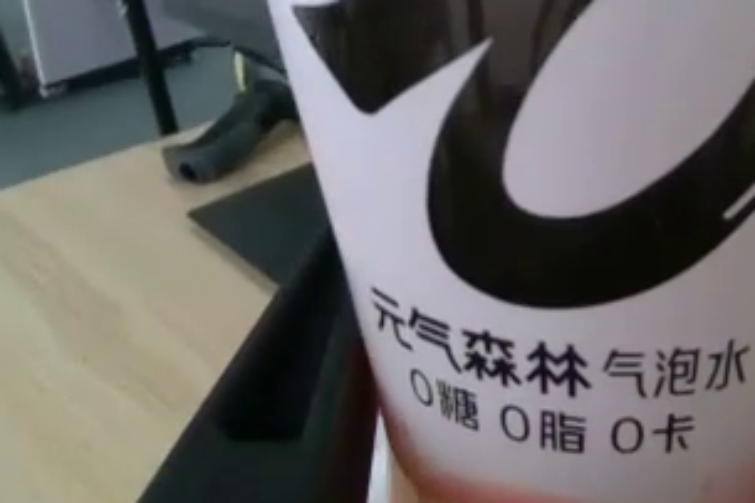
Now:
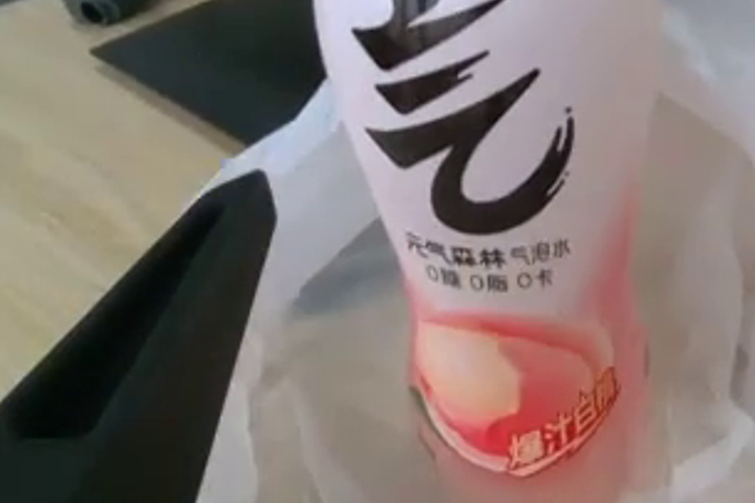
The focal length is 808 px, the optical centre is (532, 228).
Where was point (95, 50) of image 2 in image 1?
[191, 213]
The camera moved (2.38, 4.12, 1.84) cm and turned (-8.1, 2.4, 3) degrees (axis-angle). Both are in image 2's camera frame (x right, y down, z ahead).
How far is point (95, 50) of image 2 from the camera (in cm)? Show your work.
In image 1: (191, 213)
Lens distortion: small
Corrected for the turn = (191, 213) rotated by (8.1, -2.4, -3) degrees = (143, 116)
Shift in y = 116 − 50 = 66 px
Pixels from centre = 116 − 228 = -112 px
Depth = (focal length × move down − pixels from centre × move ahead) ÷ shift = (808 × 4.12 − (-112) × 1.84) ÷ 66 = (3328.96 − (-206.08)) ÷ 66 = 3535.04 ÷ 66 = 53.6 cm
